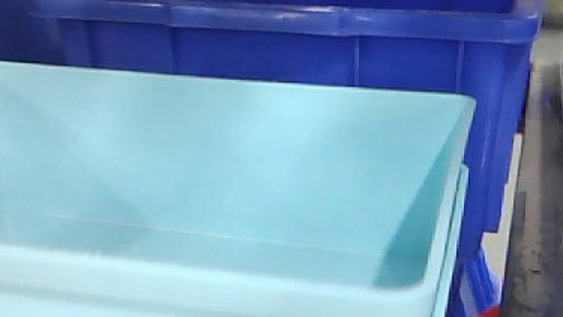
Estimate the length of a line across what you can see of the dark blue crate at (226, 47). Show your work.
Real size ≈ 33.5 cm
Edges: (37, 8), (520, 109)
Apparent size = sqrt((520 - 37)^2 + (109 - 8)^2) = 493 px
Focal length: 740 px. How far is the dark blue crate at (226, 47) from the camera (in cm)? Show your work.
Distance from the camera = focal length * real size / apparent size = 740 * 33.5 / 493 = 50.3 cm
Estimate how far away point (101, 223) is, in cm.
48.6
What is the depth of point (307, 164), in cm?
43.4
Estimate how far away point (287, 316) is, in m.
0.220
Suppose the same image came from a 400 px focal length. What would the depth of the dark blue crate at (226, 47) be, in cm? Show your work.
Distance from the camera = focal length * real size / apparent size = 400 * 33.5 / 493 = 27.2 cm
